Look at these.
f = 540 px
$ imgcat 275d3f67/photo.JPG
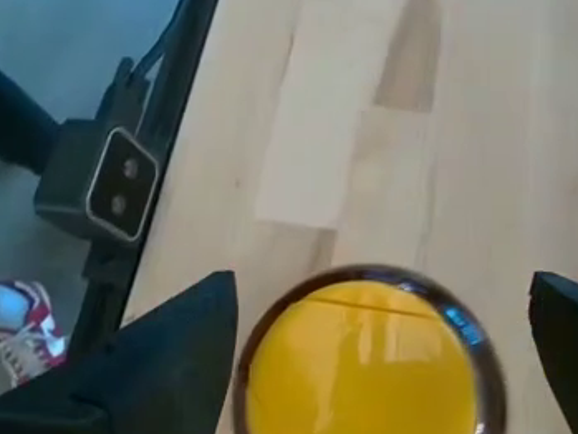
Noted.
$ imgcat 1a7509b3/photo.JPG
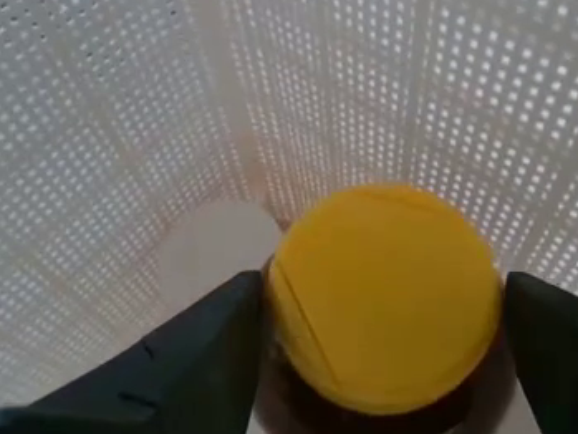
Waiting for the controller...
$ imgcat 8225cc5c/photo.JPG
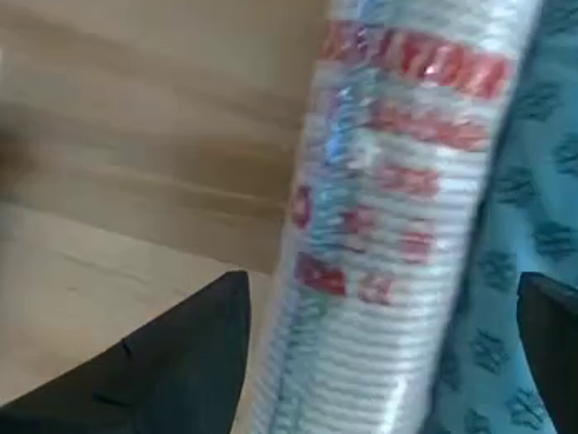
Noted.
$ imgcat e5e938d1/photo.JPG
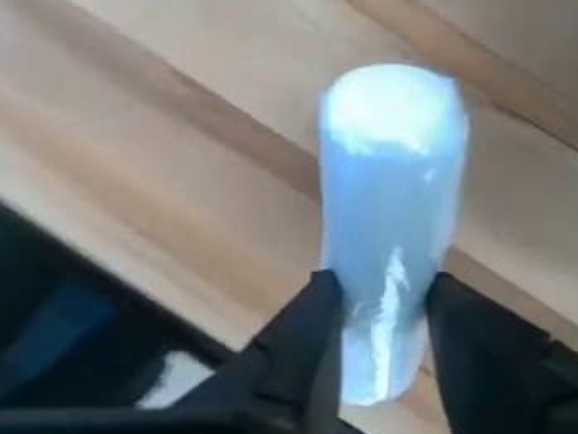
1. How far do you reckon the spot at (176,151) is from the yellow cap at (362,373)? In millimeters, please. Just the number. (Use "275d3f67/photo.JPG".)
210
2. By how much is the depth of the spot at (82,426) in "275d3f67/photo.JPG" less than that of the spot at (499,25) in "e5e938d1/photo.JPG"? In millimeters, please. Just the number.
32
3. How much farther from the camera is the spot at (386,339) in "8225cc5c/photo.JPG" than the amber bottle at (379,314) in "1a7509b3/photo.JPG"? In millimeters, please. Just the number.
29
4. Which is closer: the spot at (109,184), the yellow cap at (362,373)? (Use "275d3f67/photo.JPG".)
yellow cap at (362,373)
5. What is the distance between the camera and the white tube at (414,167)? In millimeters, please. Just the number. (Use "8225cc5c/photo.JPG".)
115
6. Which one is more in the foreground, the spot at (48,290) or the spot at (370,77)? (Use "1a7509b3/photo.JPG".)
spot at (370,77)
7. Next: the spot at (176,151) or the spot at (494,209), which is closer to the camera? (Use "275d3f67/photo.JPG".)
spot at (494,209)
